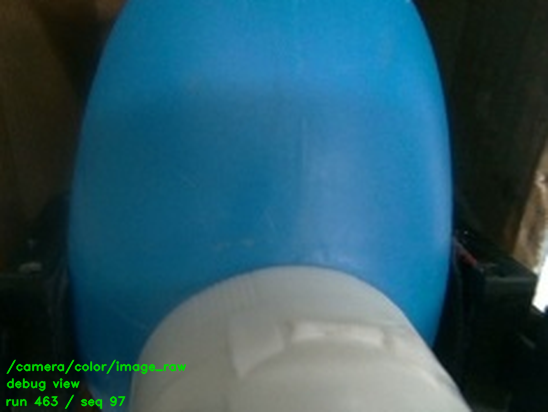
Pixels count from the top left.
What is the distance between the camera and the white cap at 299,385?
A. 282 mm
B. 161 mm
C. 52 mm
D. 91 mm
C
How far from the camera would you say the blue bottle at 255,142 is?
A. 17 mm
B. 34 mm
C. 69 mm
C
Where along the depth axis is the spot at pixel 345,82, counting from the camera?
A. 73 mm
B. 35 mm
A
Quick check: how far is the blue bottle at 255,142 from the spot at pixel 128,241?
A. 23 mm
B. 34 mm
A
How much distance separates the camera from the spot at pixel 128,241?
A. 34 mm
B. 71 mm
B
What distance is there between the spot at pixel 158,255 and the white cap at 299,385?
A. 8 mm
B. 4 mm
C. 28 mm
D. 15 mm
C
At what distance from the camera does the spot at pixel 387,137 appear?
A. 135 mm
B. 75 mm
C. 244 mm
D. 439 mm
B
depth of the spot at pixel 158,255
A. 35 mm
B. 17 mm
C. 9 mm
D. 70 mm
D
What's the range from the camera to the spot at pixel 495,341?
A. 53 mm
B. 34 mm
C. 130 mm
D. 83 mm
D
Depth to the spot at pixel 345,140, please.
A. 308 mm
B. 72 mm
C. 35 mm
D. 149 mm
B
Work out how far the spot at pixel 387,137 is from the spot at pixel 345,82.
10 mm
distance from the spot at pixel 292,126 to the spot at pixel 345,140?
8 mm
